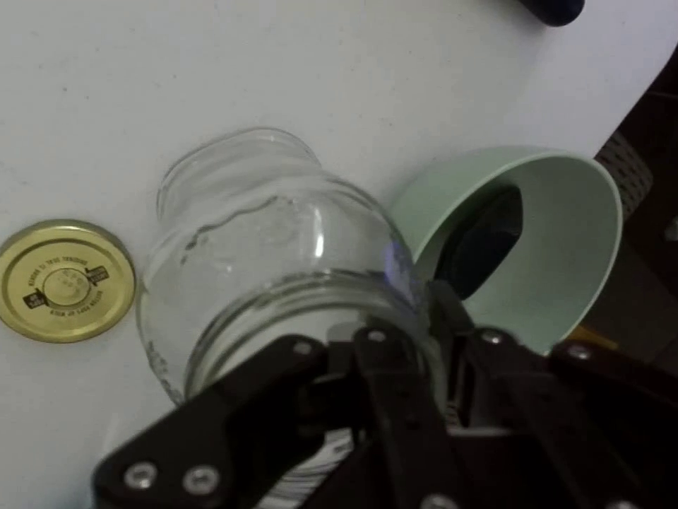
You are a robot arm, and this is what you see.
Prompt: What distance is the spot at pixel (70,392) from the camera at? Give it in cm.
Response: 27.7 centimetres

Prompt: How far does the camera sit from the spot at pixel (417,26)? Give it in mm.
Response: 268 millimetres

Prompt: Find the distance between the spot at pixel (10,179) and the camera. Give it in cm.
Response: 21.8 centimetres

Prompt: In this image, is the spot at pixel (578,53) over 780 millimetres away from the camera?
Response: no

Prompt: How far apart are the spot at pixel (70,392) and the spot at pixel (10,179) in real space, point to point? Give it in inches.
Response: 4.8 inches

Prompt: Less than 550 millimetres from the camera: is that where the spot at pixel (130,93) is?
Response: yes

